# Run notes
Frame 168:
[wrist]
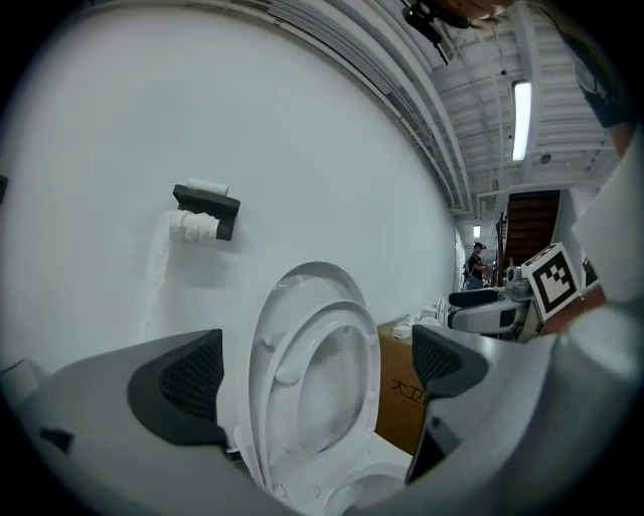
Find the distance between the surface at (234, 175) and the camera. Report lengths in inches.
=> 15.9 in.
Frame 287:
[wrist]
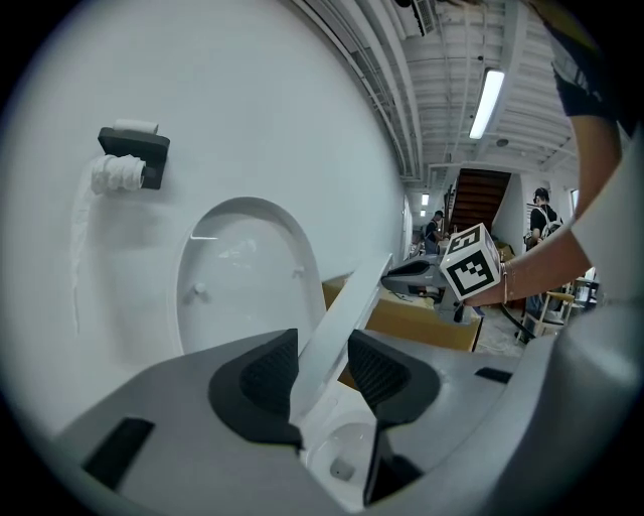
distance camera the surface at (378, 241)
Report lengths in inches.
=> 71.8 in.
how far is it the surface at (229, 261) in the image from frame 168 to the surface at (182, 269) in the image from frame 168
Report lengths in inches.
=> 5.3 in.
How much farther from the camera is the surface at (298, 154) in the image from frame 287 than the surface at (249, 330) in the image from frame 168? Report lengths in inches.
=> 15.4 in.
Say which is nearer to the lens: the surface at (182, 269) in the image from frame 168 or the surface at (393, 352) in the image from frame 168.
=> The surface at (182, 269) in the image from frame 168.
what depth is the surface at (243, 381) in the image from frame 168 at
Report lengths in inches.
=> 7.0 in.
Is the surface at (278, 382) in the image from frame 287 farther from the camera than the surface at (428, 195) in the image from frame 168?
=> Nope.
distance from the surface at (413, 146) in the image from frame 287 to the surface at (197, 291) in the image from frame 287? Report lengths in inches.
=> 118.7 in.
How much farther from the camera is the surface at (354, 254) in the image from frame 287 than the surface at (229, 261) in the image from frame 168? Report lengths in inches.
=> 32.7 in.
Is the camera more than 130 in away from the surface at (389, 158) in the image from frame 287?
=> Nope.
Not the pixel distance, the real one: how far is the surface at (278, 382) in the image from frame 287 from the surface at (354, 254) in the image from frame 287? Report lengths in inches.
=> 47.4 in.
